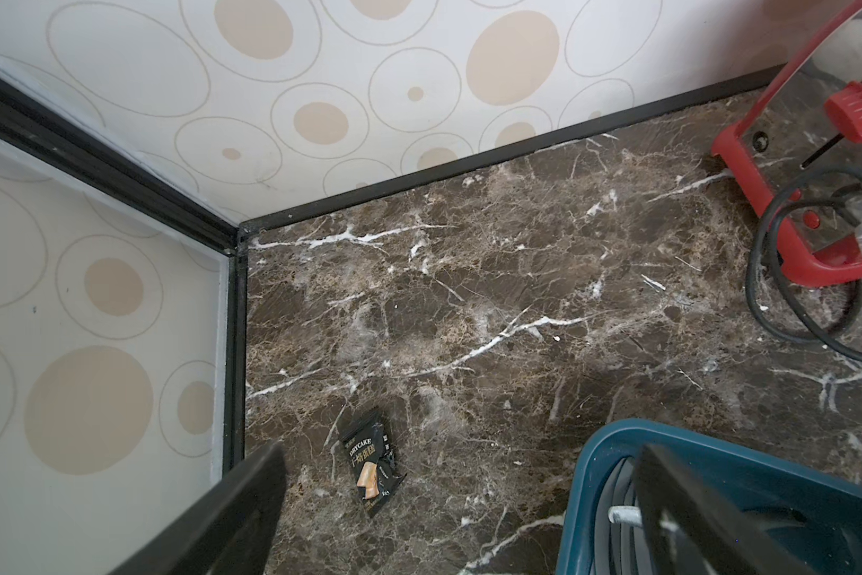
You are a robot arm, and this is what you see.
- the small black snack packet measured width: 0.042 m
- the small black snack packet z distance from camera: 0.352 m
